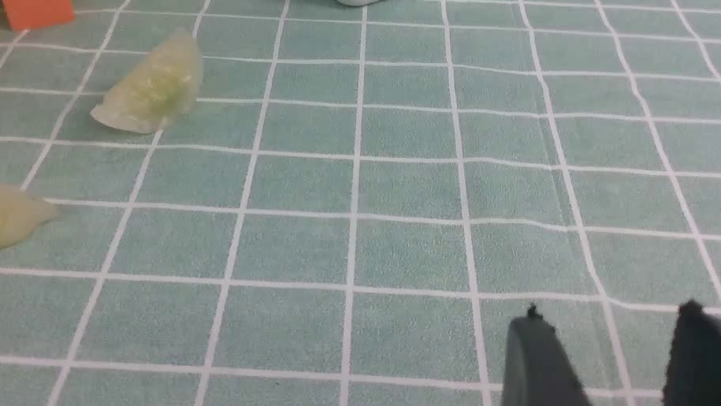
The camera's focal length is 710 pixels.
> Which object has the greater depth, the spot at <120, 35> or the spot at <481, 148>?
spot at <120, 35>
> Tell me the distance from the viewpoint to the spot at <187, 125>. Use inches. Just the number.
13.6
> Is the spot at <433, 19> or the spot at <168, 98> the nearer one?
spot at <168, 98>
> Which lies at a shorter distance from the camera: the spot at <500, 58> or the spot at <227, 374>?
spot at <227, 374>
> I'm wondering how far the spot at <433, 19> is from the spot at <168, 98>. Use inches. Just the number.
6.8
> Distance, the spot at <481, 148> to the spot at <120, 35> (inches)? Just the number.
8.5
